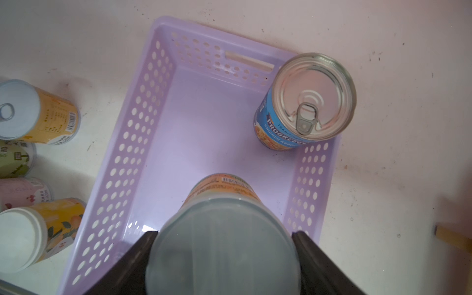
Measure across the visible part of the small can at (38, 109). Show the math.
Physical span ≈ 7.0 cm
Opposite edges: (35, 142), (41, 89)
Span in the image = sqrt((41 - 35)^2 + (142 - 89)^2) = 53 px
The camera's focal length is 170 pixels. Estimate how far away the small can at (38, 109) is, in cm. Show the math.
Distance from the camera = focal length * physical span / span in the image = 170 * 7.0 / 53 = 22.5 cm
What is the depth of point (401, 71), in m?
0.296
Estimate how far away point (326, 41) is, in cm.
29.9
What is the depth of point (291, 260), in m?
0.085
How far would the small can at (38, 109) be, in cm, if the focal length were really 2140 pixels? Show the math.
Distance from the camera = focal length * physical span / span in the image = 2140 * 7.0 / 53 = 282.6 cm
